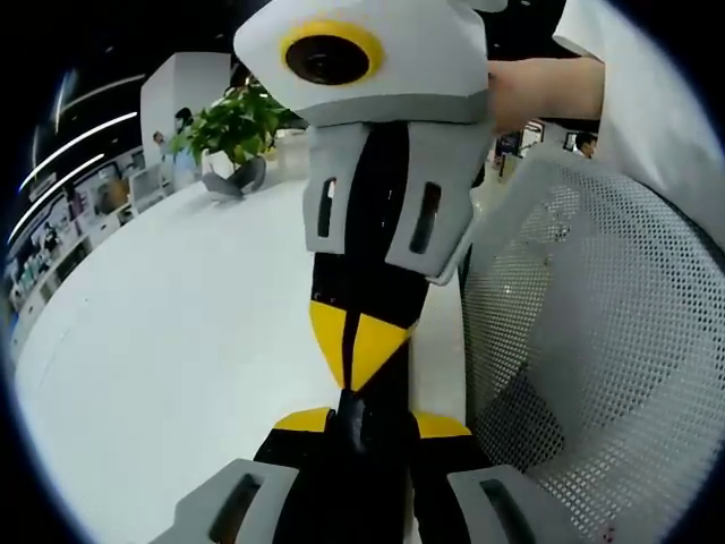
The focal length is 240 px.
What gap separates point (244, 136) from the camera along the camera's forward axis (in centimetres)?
43.7

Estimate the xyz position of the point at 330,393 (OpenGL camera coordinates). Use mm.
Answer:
(-28, -63, -139)

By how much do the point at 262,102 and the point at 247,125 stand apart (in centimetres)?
7.5

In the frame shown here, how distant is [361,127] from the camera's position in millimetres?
81

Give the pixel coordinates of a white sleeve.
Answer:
[656,102]

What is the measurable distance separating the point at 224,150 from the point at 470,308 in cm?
65.0

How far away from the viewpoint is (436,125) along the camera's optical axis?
0.068m

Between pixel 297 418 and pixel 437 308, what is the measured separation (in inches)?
5.70

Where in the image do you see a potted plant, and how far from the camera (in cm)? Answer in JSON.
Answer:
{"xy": [233, 126], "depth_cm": 40.4}

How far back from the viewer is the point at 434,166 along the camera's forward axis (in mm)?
73

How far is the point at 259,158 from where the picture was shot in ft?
1.581

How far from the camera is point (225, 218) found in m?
0.377

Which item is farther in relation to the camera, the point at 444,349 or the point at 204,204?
the point at 204,204

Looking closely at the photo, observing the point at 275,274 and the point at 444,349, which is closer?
the point at 444,349

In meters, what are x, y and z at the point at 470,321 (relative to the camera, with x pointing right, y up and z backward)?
(0.088, -0.026, -0.207)

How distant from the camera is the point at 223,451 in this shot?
0.326 feet

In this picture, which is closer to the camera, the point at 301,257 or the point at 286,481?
the point at 286,481

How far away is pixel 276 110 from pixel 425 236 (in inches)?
25.31

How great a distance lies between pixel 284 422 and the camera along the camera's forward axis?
88 mm
